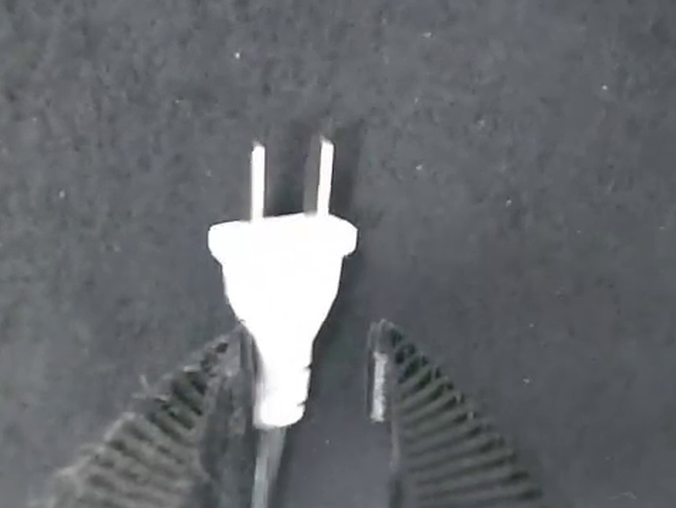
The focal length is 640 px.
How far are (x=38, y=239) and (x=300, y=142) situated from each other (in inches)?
1.98

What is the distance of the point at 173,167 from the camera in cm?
11.5

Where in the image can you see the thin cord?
[265,501]

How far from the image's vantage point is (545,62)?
0.400ft

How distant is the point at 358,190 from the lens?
0.395ft

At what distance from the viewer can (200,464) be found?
9.1 cm

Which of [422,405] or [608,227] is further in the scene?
[608,227]

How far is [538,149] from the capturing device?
0.124 metres

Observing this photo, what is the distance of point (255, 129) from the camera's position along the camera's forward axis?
116 mm

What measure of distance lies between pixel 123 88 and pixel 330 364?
0.063 m

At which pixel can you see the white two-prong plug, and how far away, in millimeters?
[283, 269], 111 millimeters

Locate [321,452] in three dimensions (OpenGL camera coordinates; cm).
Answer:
(-0.3, -3.9, -12.6)

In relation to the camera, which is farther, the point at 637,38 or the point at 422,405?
the point at 637,38

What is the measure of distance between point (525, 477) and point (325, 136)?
0.066 m

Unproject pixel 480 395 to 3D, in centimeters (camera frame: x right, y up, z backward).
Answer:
(2.8, -2.8, -13.0)

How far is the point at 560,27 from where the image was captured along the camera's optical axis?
121 mm

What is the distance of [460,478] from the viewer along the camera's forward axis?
0.292ft
